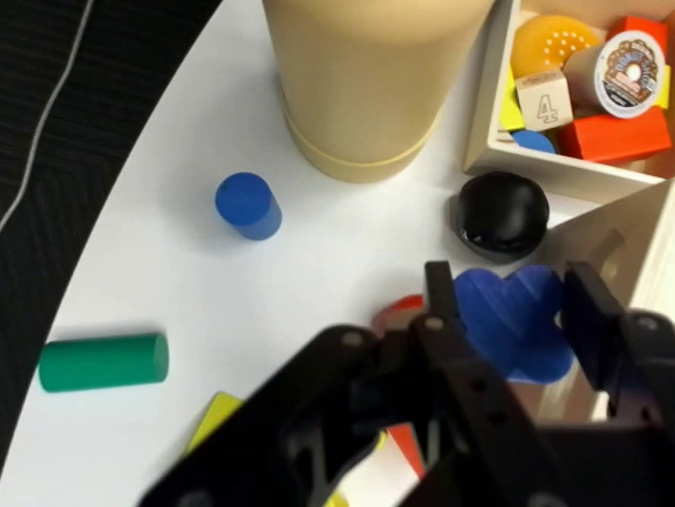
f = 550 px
With +z pointing forward from the camera, does the tall tan bottle at (x=374, y=20) have the lesser z coordinate compared with the blue cylinder at (x=247, y=206)?
1) no
2) yes
=> 2) yes
If the image were rotated 90 degrees counterclockwise, would the blue cylinder at (x=247, y=206) be below or above the tall tan bottle at (x=374, y=20)?
1) above
2) below
=> 2) below
For someone behind the camera facing the same way, is the block at (x=542, y=87) on their left-hand side?
1) yes
2) no
=> 2) no
In OpenGL-style texture coordinates with v = 0 at the bottom of the image, which has the greater v, the tall tan bottle at (x=374, y=20) or the blue cylinder at (x=247, y=206)?
1) the blue cylinder
2) the tall tan bottle
=> 2) the tall tan bottle
If depth keying removed only the more distant of the tall tan bottle at (x=374, y=20) and the blue cylinder at (x=247, y=206), would the blue cylinder at (x=247, y=206) stay in the picture?
1) yes
2) no
=> 2) no
Working leftmost-first in the camera view, which should be grasped before the other, the blue cylinder at (x=247, y=206) or the tall tan bottle at (x=374, y=20)?
1) the blue cylinder
2) the tall tan bottle
=> 1) the blue cylinder
